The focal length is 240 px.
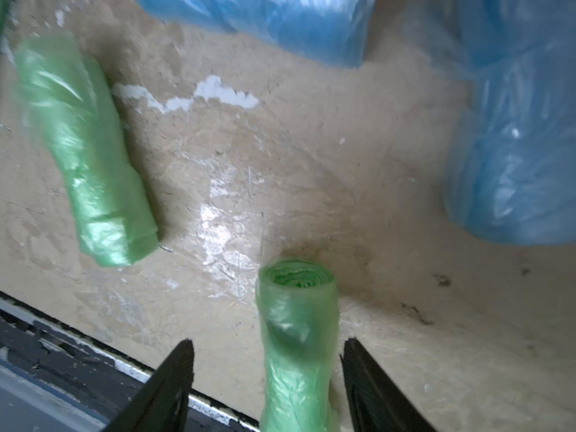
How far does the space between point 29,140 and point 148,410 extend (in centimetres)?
19.2

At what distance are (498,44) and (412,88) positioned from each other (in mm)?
33

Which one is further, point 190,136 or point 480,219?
point 190,136

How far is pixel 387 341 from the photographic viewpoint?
13.9 cm

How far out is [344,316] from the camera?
0.140 metres

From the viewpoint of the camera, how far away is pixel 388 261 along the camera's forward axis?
130mm

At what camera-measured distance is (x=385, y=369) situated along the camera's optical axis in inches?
5.63

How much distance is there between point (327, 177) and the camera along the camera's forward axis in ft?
0.411

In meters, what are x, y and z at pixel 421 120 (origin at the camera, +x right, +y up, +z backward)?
(0.059, 0.040, -0.114)

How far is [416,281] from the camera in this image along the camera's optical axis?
0.425ft

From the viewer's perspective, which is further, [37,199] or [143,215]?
[37,199]

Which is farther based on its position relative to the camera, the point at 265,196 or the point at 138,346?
the point at 138,346

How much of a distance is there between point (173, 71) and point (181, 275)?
0.112 metres

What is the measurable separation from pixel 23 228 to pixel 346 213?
23.3 centimetres

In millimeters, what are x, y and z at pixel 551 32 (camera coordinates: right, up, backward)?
(74, 48, -75)

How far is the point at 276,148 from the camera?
126 millimetres

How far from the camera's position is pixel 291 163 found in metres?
0.126

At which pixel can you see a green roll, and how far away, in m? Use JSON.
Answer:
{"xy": [296, 318], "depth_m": 0.106}
